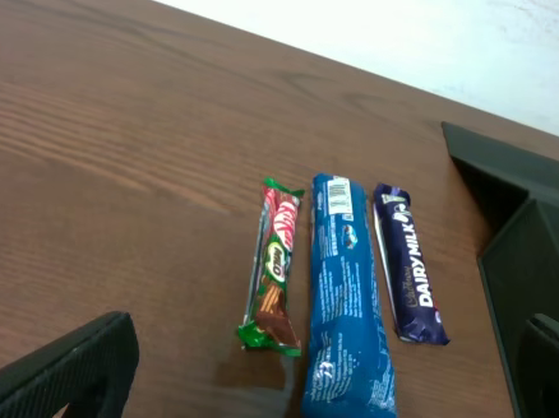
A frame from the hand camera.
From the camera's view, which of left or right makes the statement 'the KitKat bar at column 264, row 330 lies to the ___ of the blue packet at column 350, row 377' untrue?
right
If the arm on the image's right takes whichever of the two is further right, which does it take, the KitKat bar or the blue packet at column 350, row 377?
the blue packet
